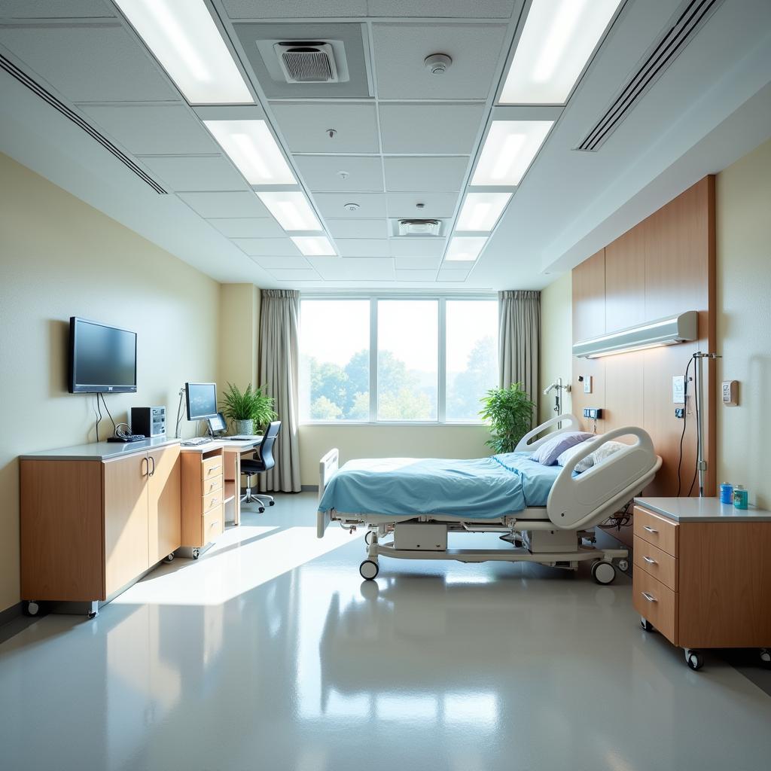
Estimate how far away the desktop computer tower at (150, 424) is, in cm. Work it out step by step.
Opposite edges: (130, 422), (165, 422)
Actual size ≈ 29.3 cm
Size in pixels = 165 - 130 = 35 px
Focal length ≈ 560 px
Distance = focal length × actual size / size in pixels = 560 × 29.3 / 35 = 468.8 cm
